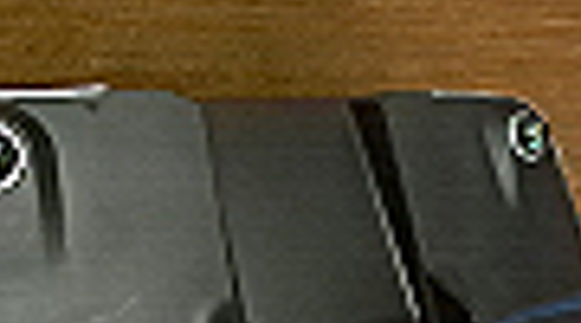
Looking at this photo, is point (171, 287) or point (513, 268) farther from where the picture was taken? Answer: Point (513, 268).
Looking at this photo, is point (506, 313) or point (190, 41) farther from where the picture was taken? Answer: Point (190, 41).
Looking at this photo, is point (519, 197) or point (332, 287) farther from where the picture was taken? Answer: Point (519, 197).
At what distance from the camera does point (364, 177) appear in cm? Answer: 60.5 centimetres.
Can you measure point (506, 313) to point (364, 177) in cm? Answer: 19.3 centimetres.
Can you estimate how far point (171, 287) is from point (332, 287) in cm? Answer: 15.8 centimetres.
